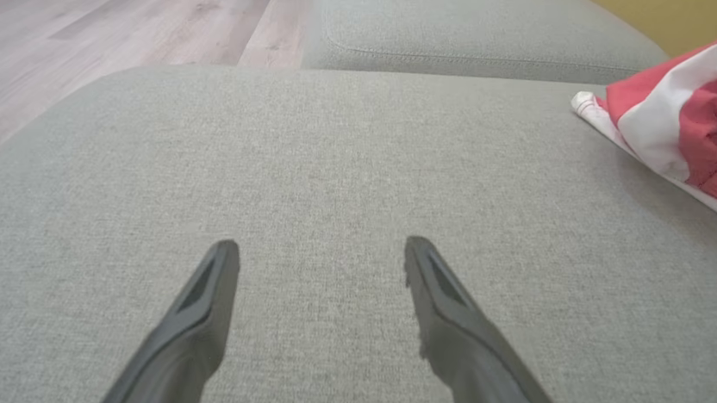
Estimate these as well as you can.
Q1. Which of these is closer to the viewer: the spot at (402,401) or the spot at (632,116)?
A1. spot at (402,401)

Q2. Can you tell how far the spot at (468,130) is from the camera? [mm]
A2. 319

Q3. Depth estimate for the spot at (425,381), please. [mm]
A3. 168

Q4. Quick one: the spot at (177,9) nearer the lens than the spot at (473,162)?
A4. no

